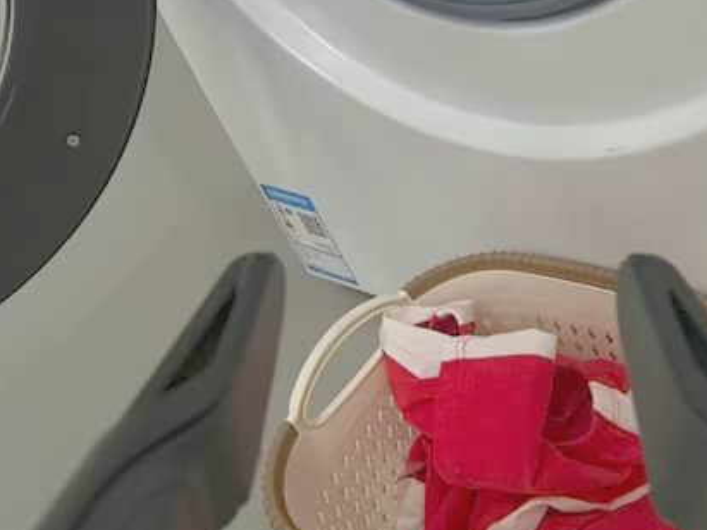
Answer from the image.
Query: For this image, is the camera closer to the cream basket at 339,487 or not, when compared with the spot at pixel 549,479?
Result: no
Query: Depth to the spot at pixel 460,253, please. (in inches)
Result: 24.5in
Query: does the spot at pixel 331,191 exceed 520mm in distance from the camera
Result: yes
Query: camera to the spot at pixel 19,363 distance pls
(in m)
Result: 0.966m
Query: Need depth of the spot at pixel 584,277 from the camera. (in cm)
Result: 52.6cm
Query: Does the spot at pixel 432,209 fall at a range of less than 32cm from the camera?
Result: no
